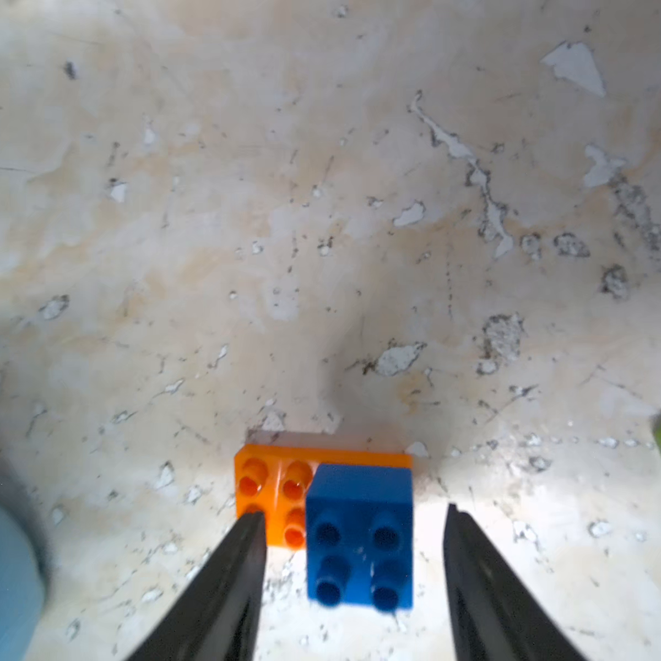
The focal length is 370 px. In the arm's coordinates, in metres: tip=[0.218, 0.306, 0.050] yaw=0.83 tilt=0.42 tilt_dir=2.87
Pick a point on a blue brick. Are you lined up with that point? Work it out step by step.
Blue brick: at (357, 503)
Spot straight below the gripper: (349, 514)
Gap right in the picture ~ 0.003 m
Gap up in the picture ~ 0.003 m
Picture right, in the arm's axes = (cos(yaw), sin(yaw)) = (cos(0.83), sin(0.83)) = (0.675, 0.738)
Picture up, in the arm's axes = (-sin(yaw), cos(yaw)) = (-0.738, 0.675)
Move = gap right * picture right + gap up * picture up = 0.003 * (0.675, 0.738) + 0.003 * (-0.738, 0.675) = (0.000, 0.004) m
Target = tip + move = (0.218, 0.306) + (0.000, 0.004) = (0.218, 0.310) m
Distance to move = sqrt(0.000**2 + 0.004**2) = 0.004 m
Lined up (within 0.02 m)? 0.004 < 0.02, so yes
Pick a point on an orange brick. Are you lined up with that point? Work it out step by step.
Orange brick: at (273, 471)
Spot straight below the gripper: (349, 514)
Gap right in the picture ~ -0.030 m
Gap up in the picture ~ 0.000 m
Picture right, in the arm's axes = (cos(yaw), sin(yaw)) = (cos(0.83), sin(0.83)) = (0.675, 0.738)
Picture up, in the arm's axes = (-sin(yaw), cos(yaw)) = (-0.738, 0.675)
Move = gap right * picture right + gap up * picture up = -0.030 * (0.675, 0.738) + 0.000 * (-0.738, 0.675) = (-0.020, -0.022) m
Target = tip + move = (0.218, 0.306) + (-0.020, -0.022) = (0.198, 0.284) m
Distance to move = sqrt((-0.020)**2 + (-0.022)**2) = 0.030 m
Lined up (within 0.02 m)? 0.030 >= 0.02, so no
